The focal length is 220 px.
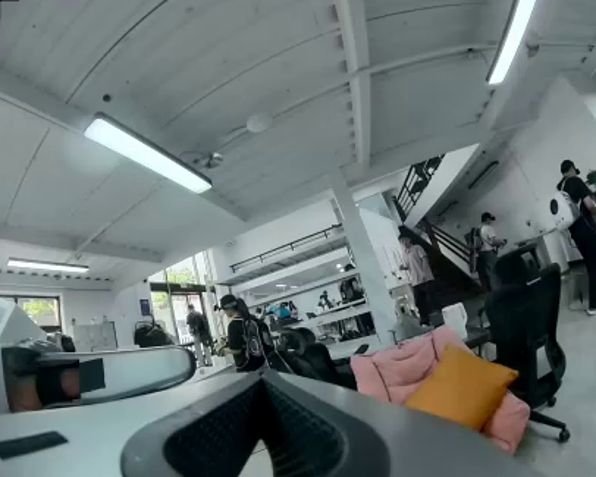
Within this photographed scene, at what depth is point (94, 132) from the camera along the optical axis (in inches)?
38.28

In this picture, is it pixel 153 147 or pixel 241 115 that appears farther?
pixel 241 115

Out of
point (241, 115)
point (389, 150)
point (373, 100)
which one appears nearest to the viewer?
point (241, 115)

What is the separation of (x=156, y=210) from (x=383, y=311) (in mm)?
3161

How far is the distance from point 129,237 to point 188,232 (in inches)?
37.95

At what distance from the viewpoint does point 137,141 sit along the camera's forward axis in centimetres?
119.8

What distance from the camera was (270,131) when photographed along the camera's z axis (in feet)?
7.05

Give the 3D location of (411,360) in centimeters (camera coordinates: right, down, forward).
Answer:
(65.5, 65.8, 108.4)

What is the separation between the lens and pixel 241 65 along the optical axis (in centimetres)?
139.5

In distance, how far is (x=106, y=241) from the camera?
2703 mm

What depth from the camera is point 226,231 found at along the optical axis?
3.57m

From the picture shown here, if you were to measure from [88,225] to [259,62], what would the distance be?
2792mm

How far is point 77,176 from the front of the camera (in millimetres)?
1521

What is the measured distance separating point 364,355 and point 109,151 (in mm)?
2552

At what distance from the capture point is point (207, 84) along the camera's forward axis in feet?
4.69

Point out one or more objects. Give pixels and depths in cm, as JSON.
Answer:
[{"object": "pillow", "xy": [461, 386], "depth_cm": 77.8}]

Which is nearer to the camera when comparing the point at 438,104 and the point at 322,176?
the point at 438,104

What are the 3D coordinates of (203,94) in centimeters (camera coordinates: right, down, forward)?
(-69.1, -113.4, 149.1)
